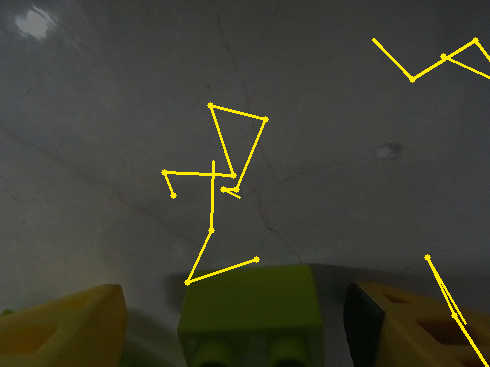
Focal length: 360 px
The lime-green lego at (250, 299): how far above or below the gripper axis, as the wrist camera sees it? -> Up: 0.009 m.
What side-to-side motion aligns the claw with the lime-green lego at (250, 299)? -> Right: 0.003 m.
